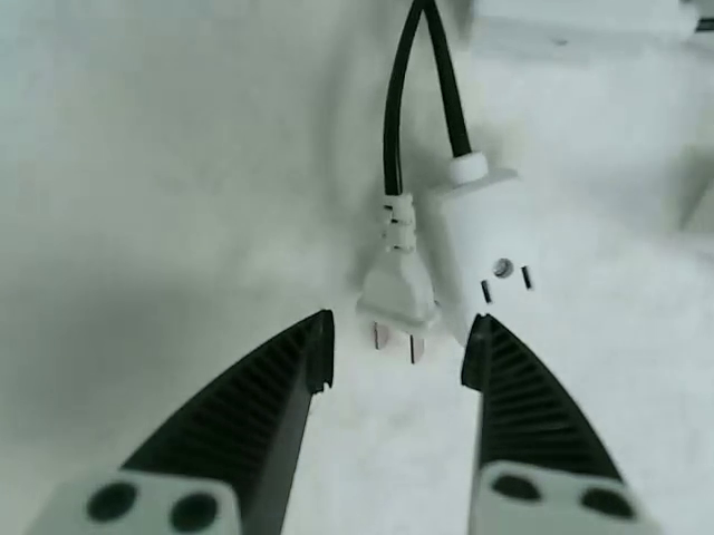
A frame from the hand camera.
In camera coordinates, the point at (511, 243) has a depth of 146 mm.
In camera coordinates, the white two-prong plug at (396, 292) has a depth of 155 mm.
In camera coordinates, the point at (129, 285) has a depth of 160 mm.
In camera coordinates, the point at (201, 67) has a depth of 154 mm.
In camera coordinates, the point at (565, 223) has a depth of 162 mm.
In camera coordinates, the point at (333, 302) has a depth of 163 mm.
